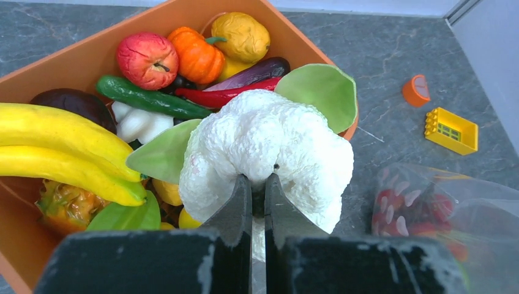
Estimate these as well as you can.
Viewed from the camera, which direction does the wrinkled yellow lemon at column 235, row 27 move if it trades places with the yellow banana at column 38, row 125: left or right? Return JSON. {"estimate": "left"}
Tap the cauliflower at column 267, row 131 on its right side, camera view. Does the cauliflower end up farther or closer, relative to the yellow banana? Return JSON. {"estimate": "closer"}
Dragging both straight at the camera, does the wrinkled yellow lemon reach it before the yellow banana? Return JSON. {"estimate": "no"}
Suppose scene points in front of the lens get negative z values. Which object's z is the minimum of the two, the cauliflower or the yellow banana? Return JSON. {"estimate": "the yellow banana"}
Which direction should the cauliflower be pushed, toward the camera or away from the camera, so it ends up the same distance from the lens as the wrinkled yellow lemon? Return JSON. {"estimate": "away from the camera"}
